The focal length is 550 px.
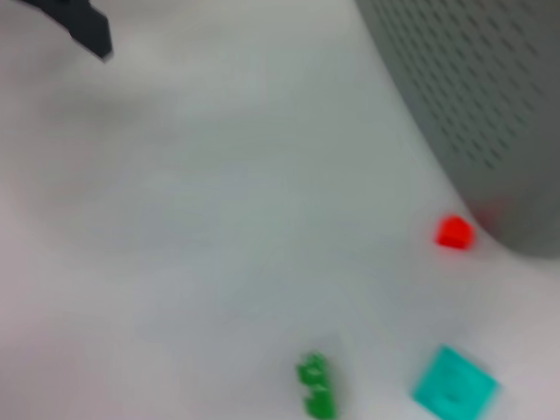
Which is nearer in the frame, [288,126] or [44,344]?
[44,344]

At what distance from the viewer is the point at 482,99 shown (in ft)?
0.785

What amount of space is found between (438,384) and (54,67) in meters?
0.317

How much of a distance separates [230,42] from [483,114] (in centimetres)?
19.9

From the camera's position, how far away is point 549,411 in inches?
11.17

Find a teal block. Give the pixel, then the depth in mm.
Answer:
(453, 387), 286 mm

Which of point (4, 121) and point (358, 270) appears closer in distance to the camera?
point (358, 270)

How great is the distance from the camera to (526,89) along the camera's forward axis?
206mm

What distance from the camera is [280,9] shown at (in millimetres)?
389

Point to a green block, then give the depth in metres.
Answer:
(315, 397), 0.288 metres

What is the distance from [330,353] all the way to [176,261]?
0.104 metres

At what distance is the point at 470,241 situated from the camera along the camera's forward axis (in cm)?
31.6

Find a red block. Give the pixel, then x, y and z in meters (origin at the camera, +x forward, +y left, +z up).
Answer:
[453, 232], at (0.308, -0.097, -0.013)

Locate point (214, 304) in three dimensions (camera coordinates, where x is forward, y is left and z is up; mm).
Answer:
(314, 37, -54)

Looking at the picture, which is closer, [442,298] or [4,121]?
[442,298]

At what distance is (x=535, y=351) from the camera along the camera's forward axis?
0.295m

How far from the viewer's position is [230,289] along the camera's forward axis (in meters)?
0.317

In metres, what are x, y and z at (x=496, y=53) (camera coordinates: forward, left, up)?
(0.215, -0.084, 0.061)

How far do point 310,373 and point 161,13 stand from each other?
0.267 m

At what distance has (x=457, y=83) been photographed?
0.255 metres
